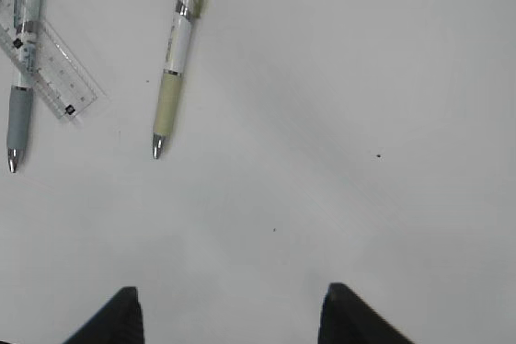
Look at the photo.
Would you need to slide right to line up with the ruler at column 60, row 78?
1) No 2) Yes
1
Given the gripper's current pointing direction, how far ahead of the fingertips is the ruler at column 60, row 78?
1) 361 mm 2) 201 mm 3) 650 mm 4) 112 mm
2
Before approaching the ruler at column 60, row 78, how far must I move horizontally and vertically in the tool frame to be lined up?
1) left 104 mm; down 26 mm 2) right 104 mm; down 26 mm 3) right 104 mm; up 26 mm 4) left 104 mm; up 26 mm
4
